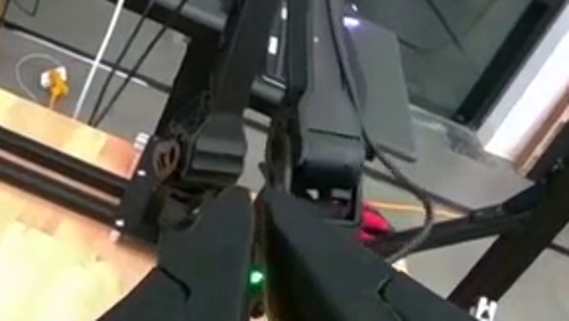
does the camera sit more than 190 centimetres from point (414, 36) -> yes
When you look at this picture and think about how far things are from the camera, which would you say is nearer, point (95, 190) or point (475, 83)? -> point (95, 190)
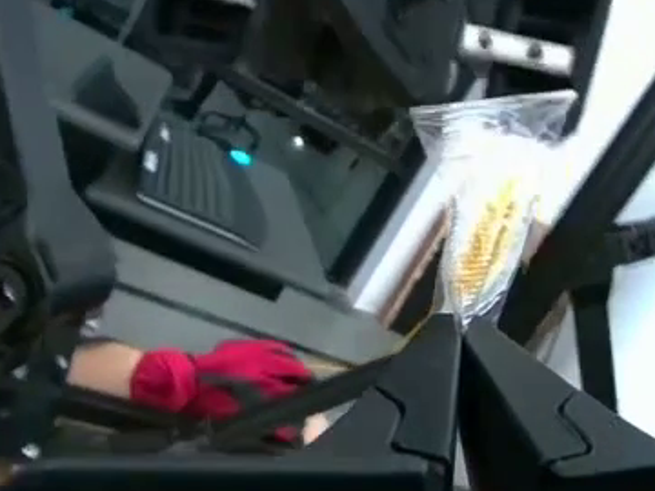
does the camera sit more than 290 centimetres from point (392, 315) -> yes
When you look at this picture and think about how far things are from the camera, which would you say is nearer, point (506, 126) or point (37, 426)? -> point (506, 126)
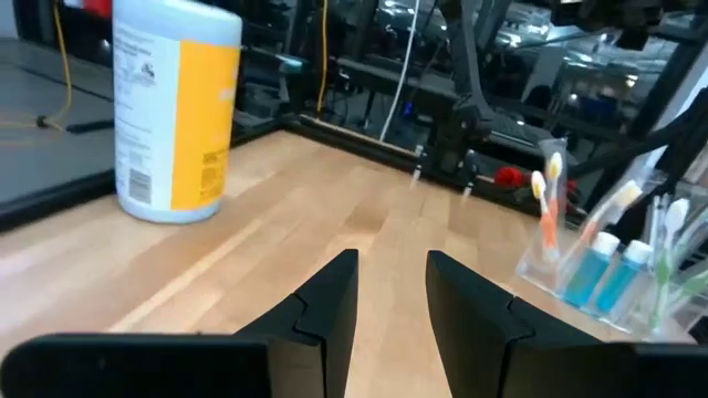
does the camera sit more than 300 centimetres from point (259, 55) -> no
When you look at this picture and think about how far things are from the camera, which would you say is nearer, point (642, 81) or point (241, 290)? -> point (241, 290)
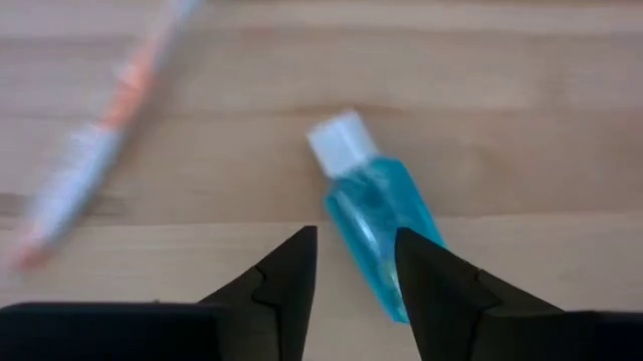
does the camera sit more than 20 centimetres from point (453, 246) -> no
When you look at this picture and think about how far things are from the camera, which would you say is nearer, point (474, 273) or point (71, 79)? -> point (474, 273)
